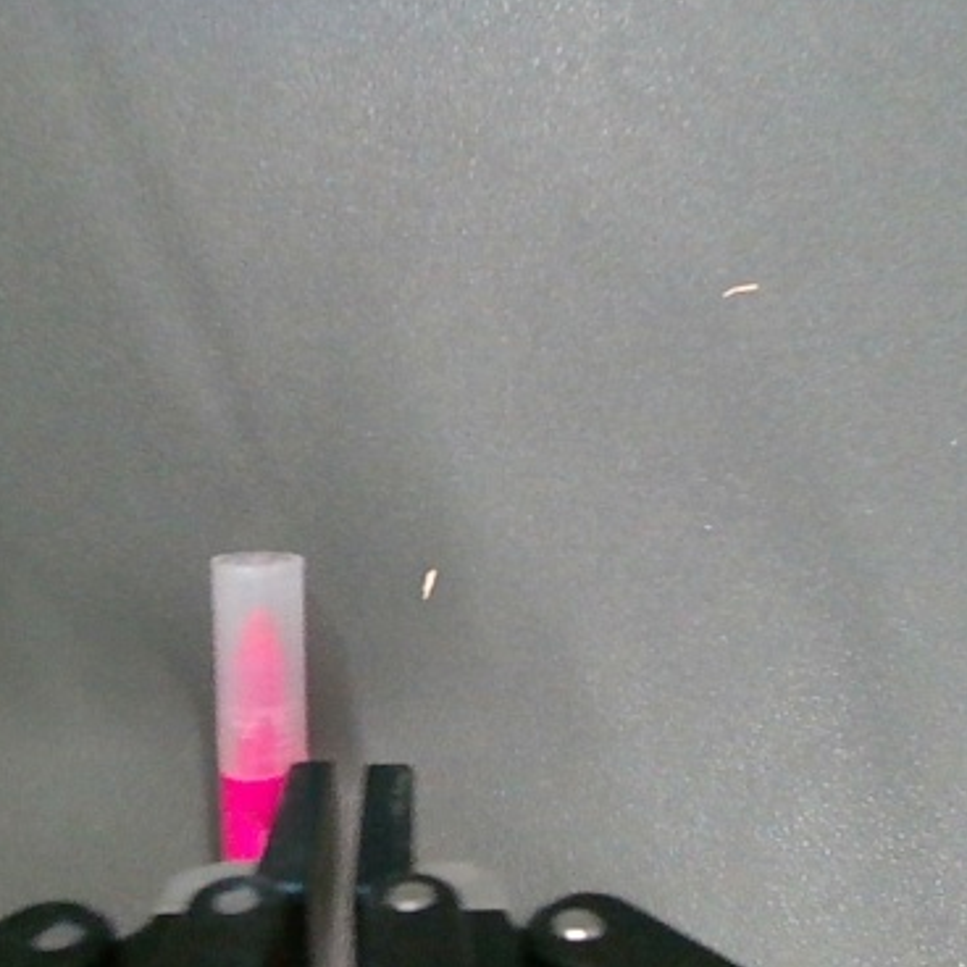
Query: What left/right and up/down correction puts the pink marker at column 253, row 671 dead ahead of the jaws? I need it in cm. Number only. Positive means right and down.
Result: (-1.8, -2.9)
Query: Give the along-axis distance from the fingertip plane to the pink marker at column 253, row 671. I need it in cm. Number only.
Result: 1.4
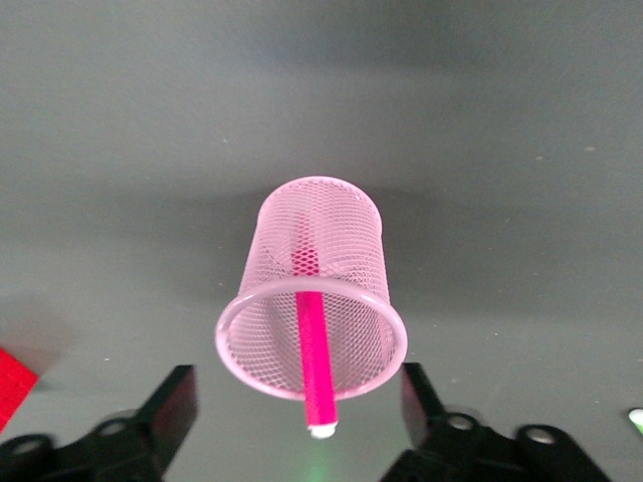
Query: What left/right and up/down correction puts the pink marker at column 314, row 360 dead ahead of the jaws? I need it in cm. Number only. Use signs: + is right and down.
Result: (0.5, -0.2)
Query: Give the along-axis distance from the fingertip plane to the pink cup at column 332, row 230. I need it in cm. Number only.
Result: 3.6
